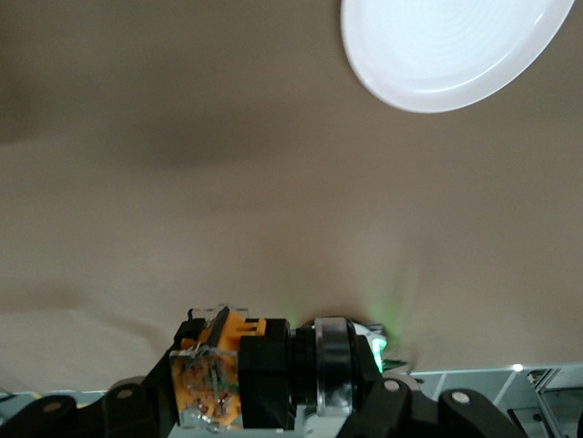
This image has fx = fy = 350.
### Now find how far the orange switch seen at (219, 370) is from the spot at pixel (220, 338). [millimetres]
10 mm

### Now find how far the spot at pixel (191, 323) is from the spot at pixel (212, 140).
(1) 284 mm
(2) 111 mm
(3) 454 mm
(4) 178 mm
1

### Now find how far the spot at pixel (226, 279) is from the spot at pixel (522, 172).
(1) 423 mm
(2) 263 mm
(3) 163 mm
1

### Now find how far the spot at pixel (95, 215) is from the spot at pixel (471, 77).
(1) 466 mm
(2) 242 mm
1

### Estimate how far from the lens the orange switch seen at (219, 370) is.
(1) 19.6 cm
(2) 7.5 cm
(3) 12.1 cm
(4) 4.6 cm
3

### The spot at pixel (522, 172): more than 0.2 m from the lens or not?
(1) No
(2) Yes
2

